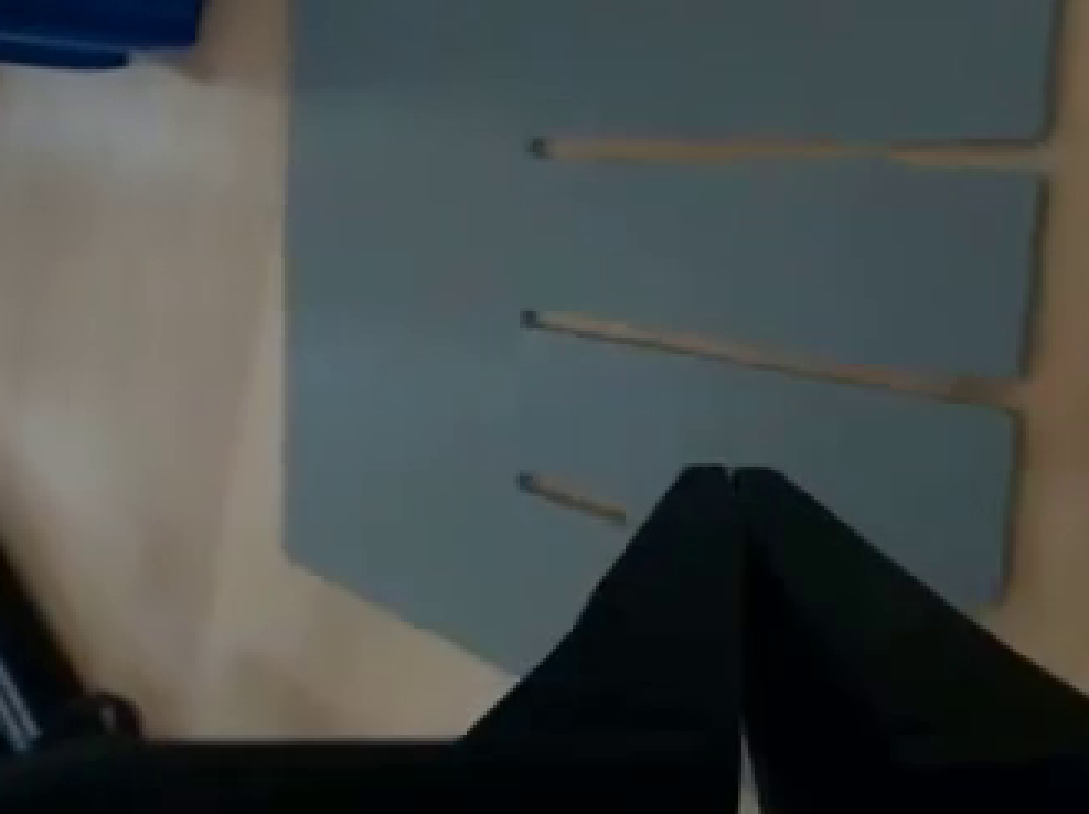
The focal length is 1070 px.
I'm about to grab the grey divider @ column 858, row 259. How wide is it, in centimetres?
2.9
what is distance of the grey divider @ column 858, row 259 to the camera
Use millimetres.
161
